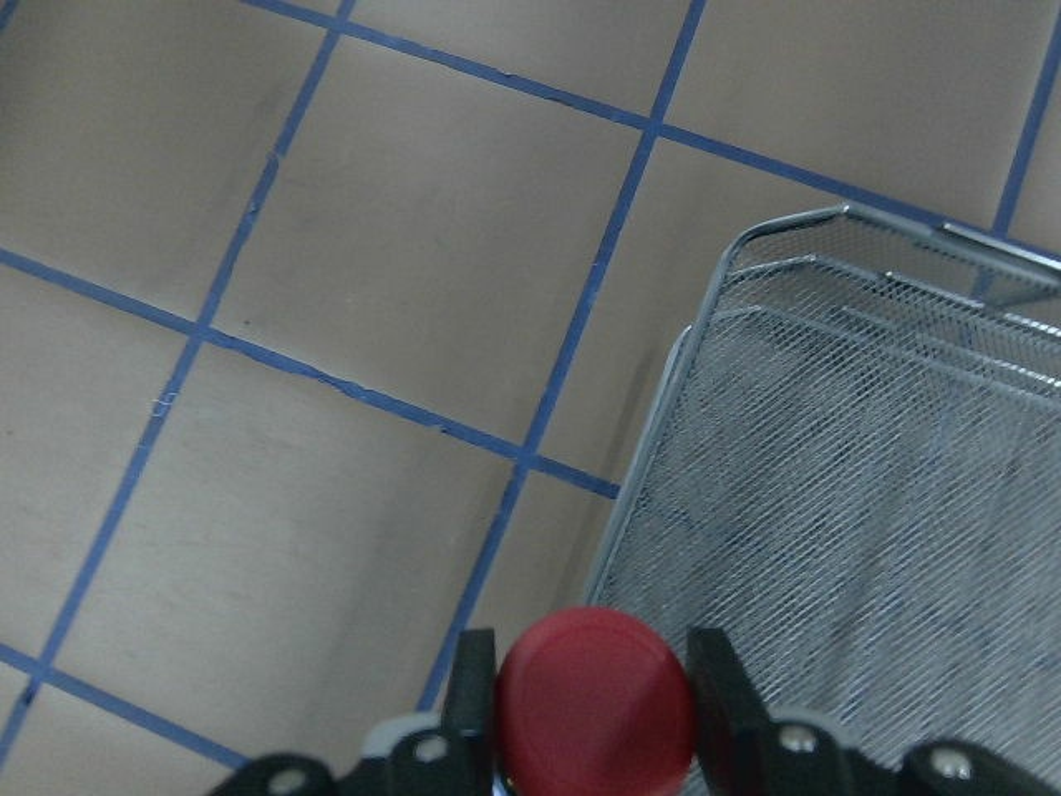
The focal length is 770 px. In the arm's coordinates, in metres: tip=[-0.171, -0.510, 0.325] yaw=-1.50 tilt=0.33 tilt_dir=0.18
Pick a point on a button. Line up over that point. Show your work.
Button: pixel (592, 710)
Where the gripper would land: (590, 675)
Gap right in the image ≈ 0.000 m
Gap up in the image ≈ -0.003 m
Image right, in the arm's axes = (cos(yaw), sin(yaw)) = (cos(-1.50), sin(-1.50)) = (0.071, -0.997)
Image up, in the arm's axes = (-sin(yaw), cos(yaw)) = (0.997, 0.071)
Move = gap right · image right + gap up · image up = 0.000 · (0.071, -0.997) + (-0.003) · (0.997, 0.071) = (-0.003, 0.000) m
New position = tip + move = (-0.171, -0.510) + (-0.003, 0.000) = (-0.174, -0.510) m
Distance to move = √((-0.003)² + 0.000²) = 0.003 m
Lined up already (within 0.02 m)? 0.003 < 0.02, so yes
